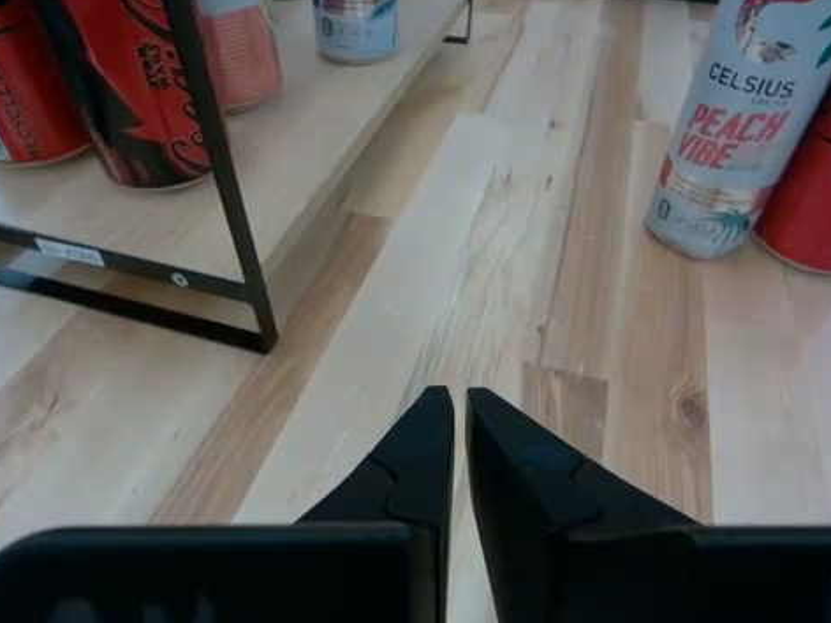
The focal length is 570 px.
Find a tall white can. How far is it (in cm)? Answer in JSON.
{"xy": [780, 34], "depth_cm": 23.0}
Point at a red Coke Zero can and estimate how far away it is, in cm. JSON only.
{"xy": [108, 27], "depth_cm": 22.6}
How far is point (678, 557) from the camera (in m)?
0.037
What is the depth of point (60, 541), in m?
0.035
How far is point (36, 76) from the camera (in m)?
0.260
